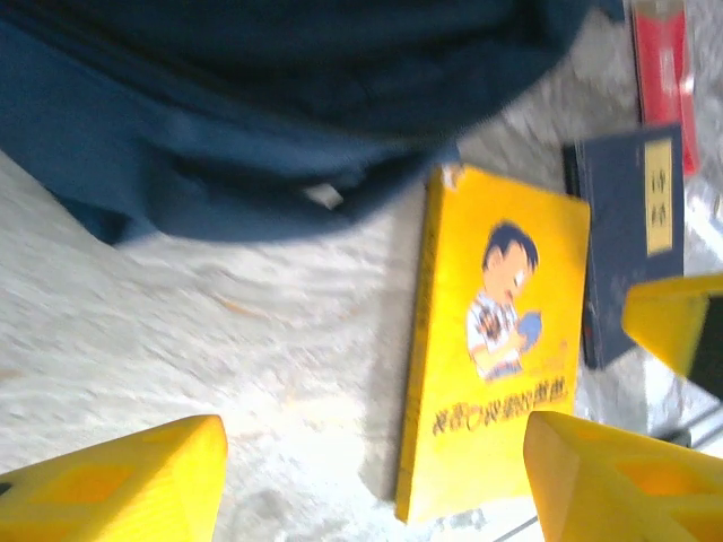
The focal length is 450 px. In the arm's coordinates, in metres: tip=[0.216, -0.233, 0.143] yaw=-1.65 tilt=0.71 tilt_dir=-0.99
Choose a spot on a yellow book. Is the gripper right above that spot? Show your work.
Yellow book: at (503, 339)
Where the gripper would land: (211, 340)
Error right in the image ≈ 0.180 m
Error up in the image ≈ -0.016 m
Image right, in the arm's axes = (cos(yaw), sin(yaw)) = (cos(-1.65), sin(-1.65)) = (-0.079, -0.997)
Image up, in the arm's axes = (-sin(yaw), cos(yaw)) = (0.997, -0.079)
Move = error right × image right + error up × image up = 0.180 × (-0.079, -0.997) + (-0.016) × (0.997, -0.079) = (-0.030, -0.178) m
Goal = tip + move = (0.216, -0.233) + (-0.030, -0.178) = (0.186, -0.411) m
Length of the move = √((-0.030)² + (-0.178)²) = 0.181 m
Lined up (within 0.02 m)? 0.181 ≥ 0.02, so no
